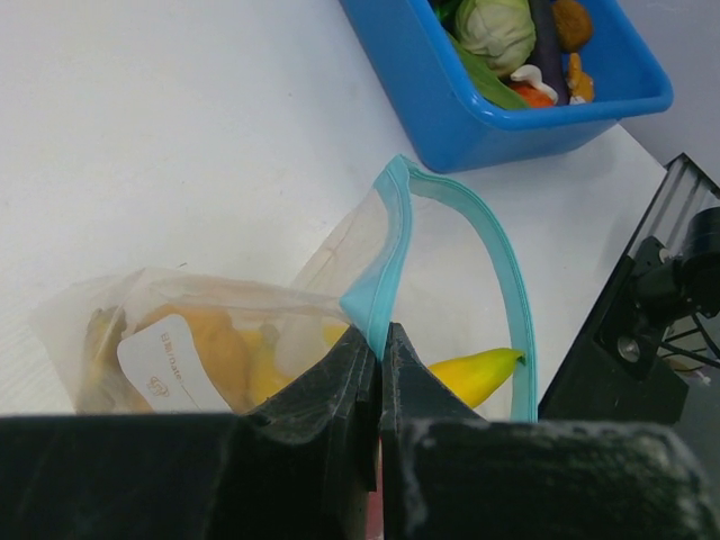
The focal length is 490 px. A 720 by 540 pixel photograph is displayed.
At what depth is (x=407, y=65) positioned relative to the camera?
1.548 feet

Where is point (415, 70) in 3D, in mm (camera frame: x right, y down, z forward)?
(53, -188, 458)

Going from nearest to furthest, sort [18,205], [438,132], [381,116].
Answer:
[18,205] → [438,132] → [381,116]

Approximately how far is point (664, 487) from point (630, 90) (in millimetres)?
635

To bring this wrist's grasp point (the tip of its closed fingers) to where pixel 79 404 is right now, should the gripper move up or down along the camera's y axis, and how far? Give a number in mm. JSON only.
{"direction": "down", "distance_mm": 68}

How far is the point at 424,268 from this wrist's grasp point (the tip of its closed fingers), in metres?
0.313

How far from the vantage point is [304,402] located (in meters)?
0.087

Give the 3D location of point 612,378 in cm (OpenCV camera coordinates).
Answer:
(25.9, 11.1, 47.8)

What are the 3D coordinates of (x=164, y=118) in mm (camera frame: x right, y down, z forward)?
(-167, -130, 434)

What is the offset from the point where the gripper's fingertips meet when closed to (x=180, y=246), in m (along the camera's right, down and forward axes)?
(-0.146, -0.036, 0.242)

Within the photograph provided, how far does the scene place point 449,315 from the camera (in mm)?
443

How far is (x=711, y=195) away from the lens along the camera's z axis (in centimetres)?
68.9

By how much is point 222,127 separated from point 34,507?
0.454 meters

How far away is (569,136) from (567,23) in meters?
0.150

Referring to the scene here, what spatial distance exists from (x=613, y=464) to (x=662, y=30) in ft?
2.643

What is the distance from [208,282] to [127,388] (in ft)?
0.278

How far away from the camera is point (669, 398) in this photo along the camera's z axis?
49.3 cm

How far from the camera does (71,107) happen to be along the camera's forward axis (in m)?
0.410

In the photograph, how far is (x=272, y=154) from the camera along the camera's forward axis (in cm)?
45.6

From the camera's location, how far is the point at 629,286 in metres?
0.536

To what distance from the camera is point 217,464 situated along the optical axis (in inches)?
1.33

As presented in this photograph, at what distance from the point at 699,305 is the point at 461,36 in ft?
1.222

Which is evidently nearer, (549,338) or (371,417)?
(371,417)

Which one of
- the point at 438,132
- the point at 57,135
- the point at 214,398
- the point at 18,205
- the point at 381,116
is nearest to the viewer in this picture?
the point at 214,398

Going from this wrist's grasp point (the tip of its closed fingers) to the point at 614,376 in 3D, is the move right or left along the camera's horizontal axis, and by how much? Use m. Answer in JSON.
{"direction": "right", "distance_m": 0.256}

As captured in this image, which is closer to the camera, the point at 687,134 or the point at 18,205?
the point at 18,205

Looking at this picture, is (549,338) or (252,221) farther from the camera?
(549,338)
